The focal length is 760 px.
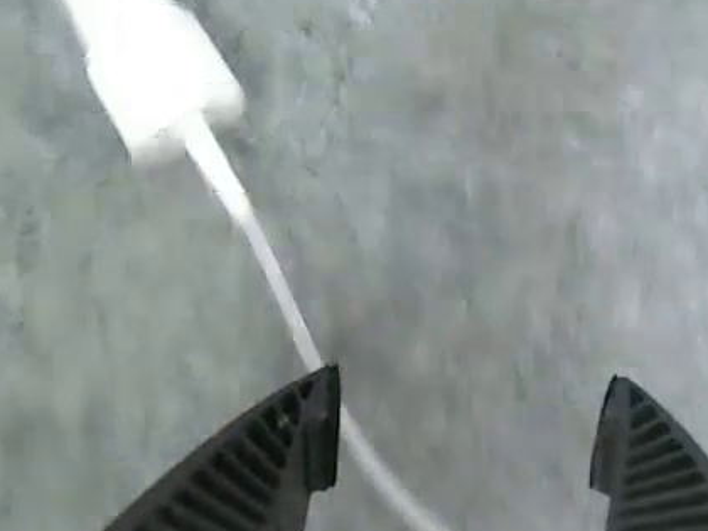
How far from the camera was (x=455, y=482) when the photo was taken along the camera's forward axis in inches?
7.06

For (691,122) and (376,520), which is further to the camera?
(691,122)

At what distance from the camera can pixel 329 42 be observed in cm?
18.4

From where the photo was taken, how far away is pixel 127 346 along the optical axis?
162mm

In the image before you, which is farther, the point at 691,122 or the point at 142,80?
the point at 691,122

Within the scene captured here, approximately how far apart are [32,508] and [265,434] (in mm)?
66

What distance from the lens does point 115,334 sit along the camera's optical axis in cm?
16.1

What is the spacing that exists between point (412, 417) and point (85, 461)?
0.07m

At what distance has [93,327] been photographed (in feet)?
0.53

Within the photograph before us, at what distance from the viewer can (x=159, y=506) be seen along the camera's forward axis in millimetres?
98

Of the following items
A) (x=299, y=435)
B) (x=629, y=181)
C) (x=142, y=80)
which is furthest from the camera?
(x=629, y=181)

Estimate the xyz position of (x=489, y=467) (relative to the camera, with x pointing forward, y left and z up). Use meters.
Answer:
(0.182, -0.033, -0.049)

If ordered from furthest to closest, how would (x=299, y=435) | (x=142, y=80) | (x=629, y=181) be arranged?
(x=629, y=181)
(x=142, y=80)
(x=299, y=435)

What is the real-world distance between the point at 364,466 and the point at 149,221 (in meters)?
0.07

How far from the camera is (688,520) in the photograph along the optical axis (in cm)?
9.4

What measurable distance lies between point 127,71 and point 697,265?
0.16 metres

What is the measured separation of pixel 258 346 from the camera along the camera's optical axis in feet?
0.56

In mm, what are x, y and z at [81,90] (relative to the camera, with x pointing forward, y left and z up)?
(166, 57, 37)

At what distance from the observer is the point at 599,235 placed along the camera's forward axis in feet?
0.66

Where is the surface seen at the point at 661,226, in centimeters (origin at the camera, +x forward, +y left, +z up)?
(20.7, -8.6, 1.1)

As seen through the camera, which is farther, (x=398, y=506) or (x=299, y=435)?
(x=398, y=506)

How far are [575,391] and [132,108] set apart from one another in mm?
125

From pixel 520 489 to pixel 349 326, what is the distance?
5.9 centimetres
